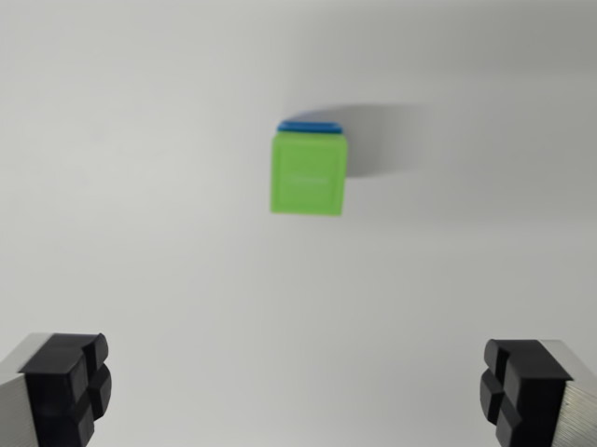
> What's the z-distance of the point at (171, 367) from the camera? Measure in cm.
Along the camera's viewing axis, the point at (171, 367) is 51.0 cm out.
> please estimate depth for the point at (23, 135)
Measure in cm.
The photo places the point at (23, 135) at a depth of 44.0 cm.
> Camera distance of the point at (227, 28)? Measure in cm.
The point at (227, 28) sits 41.1 cm from the camera.
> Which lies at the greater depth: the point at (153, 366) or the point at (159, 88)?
Of the point at (153, 366) and the point at (159, 88), the one farther from the camera is the point at (153, 366).
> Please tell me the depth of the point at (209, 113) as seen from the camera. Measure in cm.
The point at (209, 113) has a depth from the camera of 43.2 cm.
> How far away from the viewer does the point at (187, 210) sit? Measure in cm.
The point at (187, 210) lies at roughly 45.9 cm from the camera.
